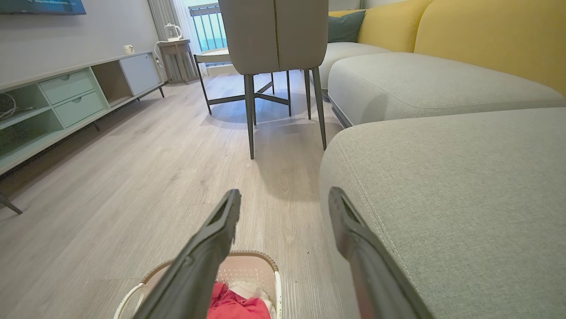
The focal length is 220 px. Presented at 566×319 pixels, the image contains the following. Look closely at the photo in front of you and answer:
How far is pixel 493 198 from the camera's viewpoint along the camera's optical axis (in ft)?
0.864

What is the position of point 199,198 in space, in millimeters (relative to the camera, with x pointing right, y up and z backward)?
(-338, -167, -887)

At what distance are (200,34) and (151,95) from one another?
4.279ft

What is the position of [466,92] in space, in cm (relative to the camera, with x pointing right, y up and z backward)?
(53.8, 18.9, -61.8)

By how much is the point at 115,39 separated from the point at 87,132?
113.5 centimetres

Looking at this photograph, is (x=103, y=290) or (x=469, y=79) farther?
(x=469, y=79)

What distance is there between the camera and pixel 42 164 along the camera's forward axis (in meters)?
1.386

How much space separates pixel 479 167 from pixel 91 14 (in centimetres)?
298.0

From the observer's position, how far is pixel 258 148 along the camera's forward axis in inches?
46.87

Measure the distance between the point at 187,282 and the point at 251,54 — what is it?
0.949m

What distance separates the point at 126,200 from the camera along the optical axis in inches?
37.07

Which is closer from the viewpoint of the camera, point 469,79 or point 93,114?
point 469,79

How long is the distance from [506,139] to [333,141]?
310mm

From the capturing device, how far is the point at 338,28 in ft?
7.789

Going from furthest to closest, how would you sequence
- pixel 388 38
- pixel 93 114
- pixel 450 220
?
pixel 388 38 > pixel 93 114 > pixel 450 220

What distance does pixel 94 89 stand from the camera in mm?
1560

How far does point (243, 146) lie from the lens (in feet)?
4.079

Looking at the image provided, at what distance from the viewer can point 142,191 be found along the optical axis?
0.985 meters

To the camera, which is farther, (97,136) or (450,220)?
(97,136)

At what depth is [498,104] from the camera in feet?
1.865

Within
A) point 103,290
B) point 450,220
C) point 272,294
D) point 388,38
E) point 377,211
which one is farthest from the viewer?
point 388,38

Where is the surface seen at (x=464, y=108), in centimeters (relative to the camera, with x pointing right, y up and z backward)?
(50.2, 13.4, -58.2)

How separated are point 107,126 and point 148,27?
69.42 inches
